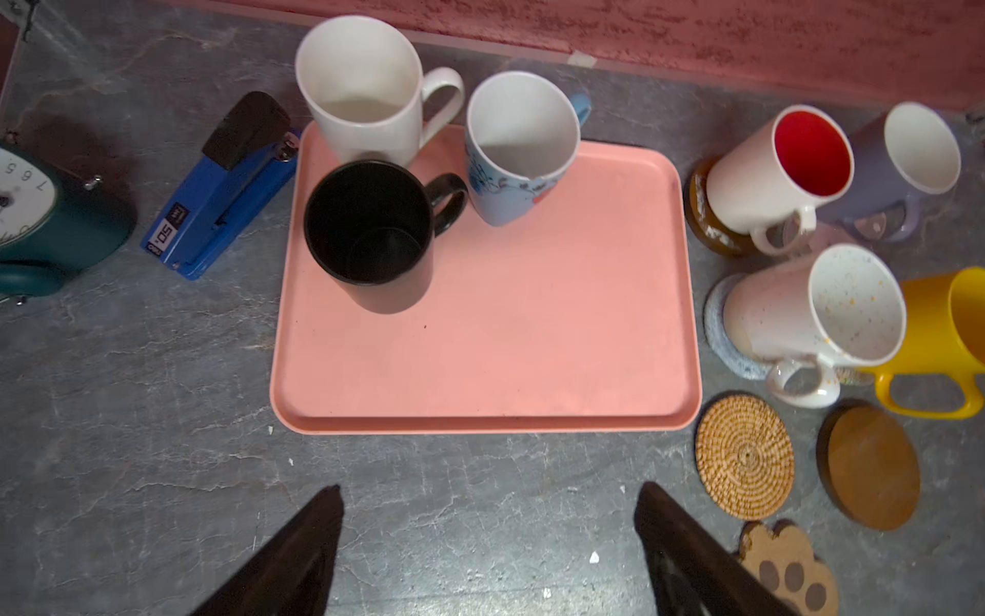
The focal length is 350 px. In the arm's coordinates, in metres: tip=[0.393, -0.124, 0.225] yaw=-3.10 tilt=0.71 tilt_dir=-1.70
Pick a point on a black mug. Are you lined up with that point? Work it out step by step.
Black mug: pixel (373, 240)
Spot straight below the gripper: (450, 429)
Gap right in the image ≈ -0.072 m
Gap up in the image ≈ 0.151 m
Image right, in the arm's axes = (cos(yaw), sin(yaw)) = (cos(-3.10), sin(-3.10)) = (-0.999, -0.042)
Image up, in the arm's axes = (-sin(yaw), cos(yaw)) = (0.042, -0.999)
Move = gap right * image right + gap up * image up = -0.072 * (-0.999, -0.042) + 0.151 * (0.042, -0.999) = (0.078, -0.148) m
Target = tip + move = (0.393, -0.124) + (0.078, -0.148) = (0.471, -0.272) m
Length of the move = sqrt(0.078^2 + (-0.148)^2) = 0.167 m
Lined up (within 0.02 m)? 0.167 >= 0.02, so no
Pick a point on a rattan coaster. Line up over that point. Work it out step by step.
Rattan coaster: pixel (744, 456)
Spot straight below the gripper: (450, 429)
Gap right in the image ≈ 0.284 m
Gap up in the image ≈ -0.029 m
Image right, in the arm's axes = (cos(yaw), sin(yaw)) = (cos(-3.10), sin(-3.10)) = (-0.999, -0.042)
Image up, in the arm's axes = (-sin(yaw), cos(yaw)) = (0.042, -0.999)
Move = gap right * image right + gap up * image up = 0.284 * (-0.999, -0.042) + (-0.029) * (0.042, -0.999) = (-0.285, 0.017) m
Target = tip + move = (0.393, -0.124) + (-0.285, 0.017) = (0.108, -0.107) m
Length of the move = sqrt((-0.285)^2 + 0.017^2) = 0.286 m
Lined up before the move (within 0.02 m)? 0.286 >= 0.02, so no
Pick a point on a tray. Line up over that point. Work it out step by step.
Tray: pixel (532, 347)
Spot straight below the gripper: (450, 429)
Gap right in the image ≈ 0.076 m
Gap up in the image ≈ 0.066 m
Image right, in the arm's axes = (cos(yaw), sin(yaw)) = (cos(-3.10), sin(-3.10)) = (-0.999, -0.042)
Image up, in the arm's axes = (-sin(yaw), cos(yaw)) = (0.042, -0.999)
Move = gap right * image right + gap up * image up = 0.076 * (-0.999, -0.042) + 0.066 * (0.042, -0.999) = (-0.073, -0.069) m
Target = tip + move = (0.393, -0.124) + (-0.073, -0.069) = (0.320, -0.193) m
Length of the move = sqrt((-0.073)^2 + (-0.069)^2) = 0.100 m
Lined up before the move (within 0.02 m)? 0.100 >= 0.02, so no
